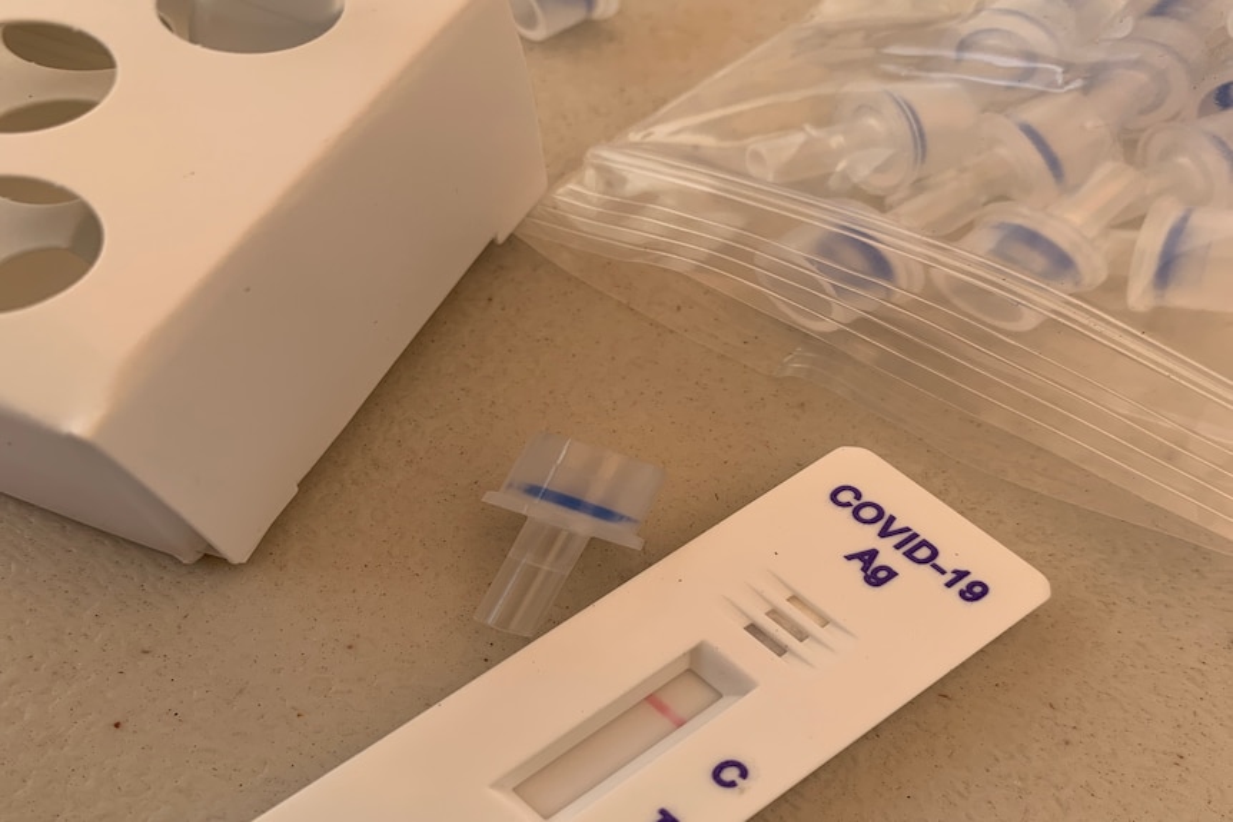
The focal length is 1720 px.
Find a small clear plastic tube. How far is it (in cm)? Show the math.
Position in the image: (874, 136)
Opposite edges: (748, 167), (977, 113)
Size in the image = √((977 - 748)² + (167 - 113)²) = 235 px
Physical size ≈ 2.2 cm
Depth = focal length × physical size / size in the image = 1720 × 2.2 / 235 = 16.1 cm
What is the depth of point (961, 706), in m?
0.135
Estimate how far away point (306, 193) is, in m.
0.138
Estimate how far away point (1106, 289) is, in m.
0.152
